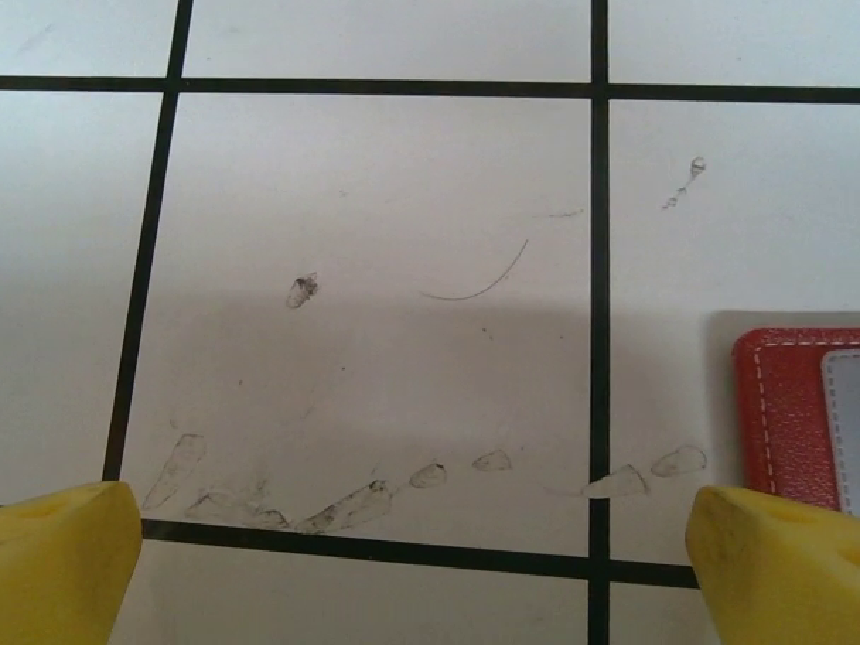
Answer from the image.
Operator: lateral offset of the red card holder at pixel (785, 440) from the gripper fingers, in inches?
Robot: Right by 2.7 in
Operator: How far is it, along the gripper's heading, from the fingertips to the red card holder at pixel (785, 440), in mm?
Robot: 13 mm
